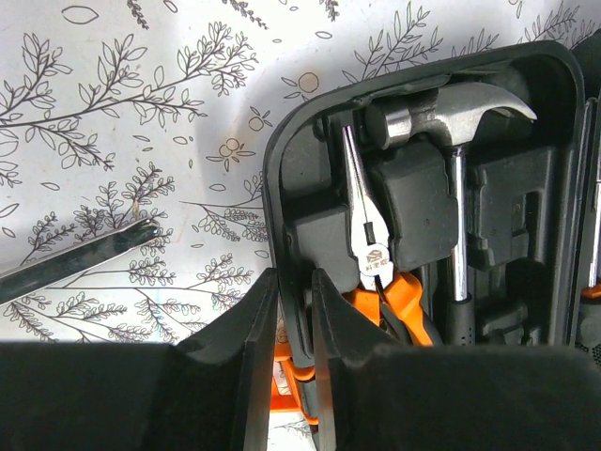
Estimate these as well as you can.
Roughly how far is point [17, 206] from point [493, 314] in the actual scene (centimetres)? 22.6
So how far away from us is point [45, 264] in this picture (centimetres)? 13.4
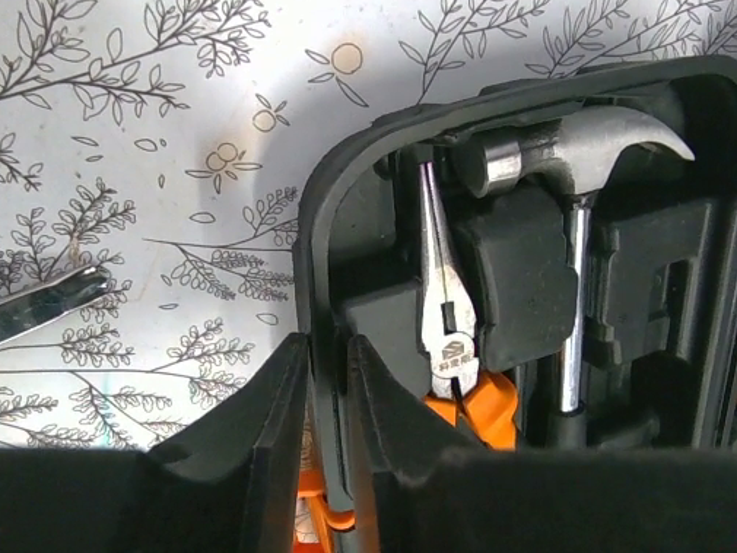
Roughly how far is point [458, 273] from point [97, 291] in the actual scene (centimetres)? 9.7
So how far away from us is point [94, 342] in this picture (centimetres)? 15.1
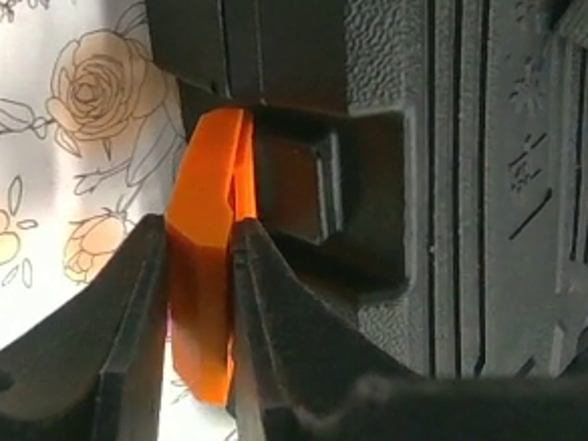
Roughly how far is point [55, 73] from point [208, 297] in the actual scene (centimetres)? 6.4
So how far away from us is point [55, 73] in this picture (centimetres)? 16.3
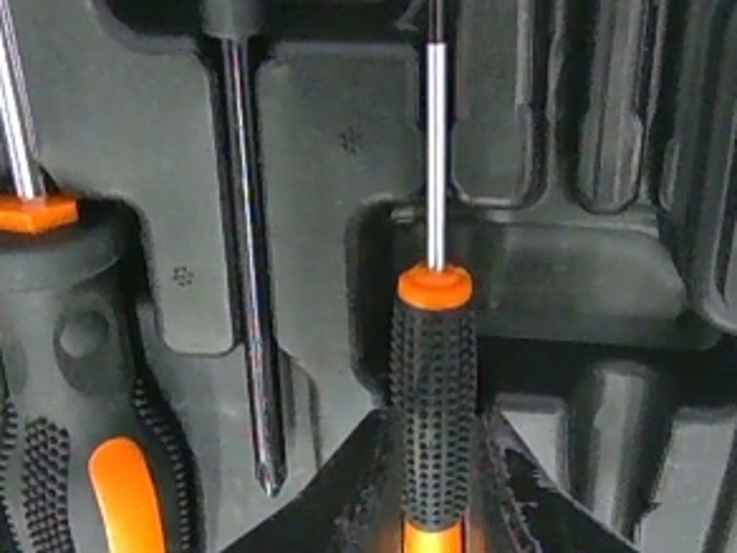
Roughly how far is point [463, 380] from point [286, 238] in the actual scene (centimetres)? 3.4
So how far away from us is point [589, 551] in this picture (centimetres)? 8.8
